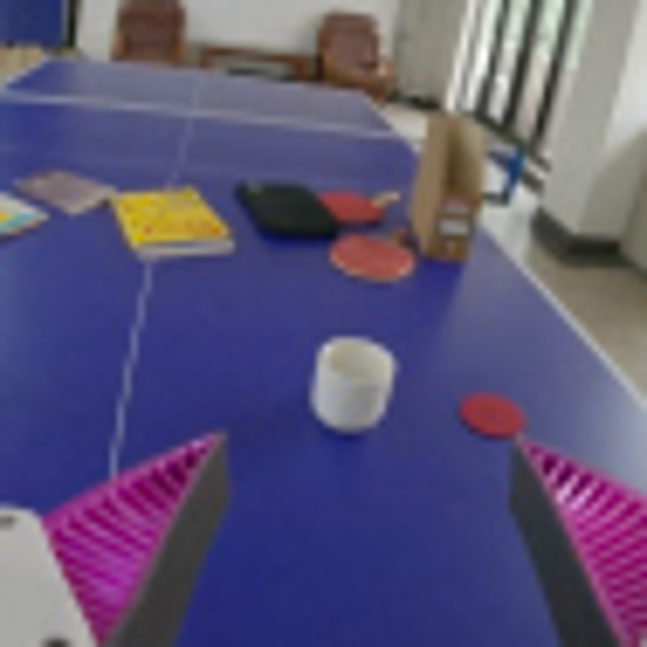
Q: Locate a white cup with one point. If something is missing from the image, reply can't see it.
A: [354, 382]
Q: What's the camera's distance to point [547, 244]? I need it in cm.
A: 364.2
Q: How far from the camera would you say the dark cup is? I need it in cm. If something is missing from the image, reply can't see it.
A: can't see it
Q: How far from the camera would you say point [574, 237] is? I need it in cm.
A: 342.5
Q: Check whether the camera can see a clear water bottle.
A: No.
